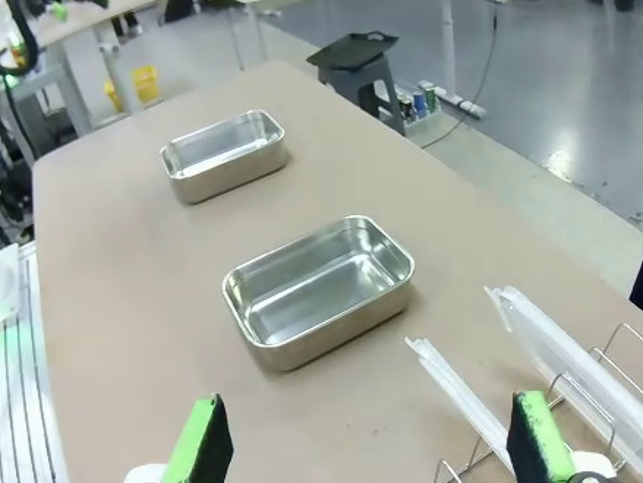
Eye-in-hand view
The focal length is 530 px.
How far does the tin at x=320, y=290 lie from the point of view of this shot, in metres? 0.603 metres
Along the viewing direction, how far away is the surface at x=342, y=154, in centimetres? 81.1 centimetres
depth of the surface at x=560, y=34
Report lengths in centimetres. 323.0 centimetres
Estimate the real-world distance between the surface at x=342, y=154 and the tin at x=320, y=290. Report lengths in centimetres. 28.4 centimetres
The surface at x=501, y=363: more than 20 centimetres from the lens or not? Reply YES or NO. YES
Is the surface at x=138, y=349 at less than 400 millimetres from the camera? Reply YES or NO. NO
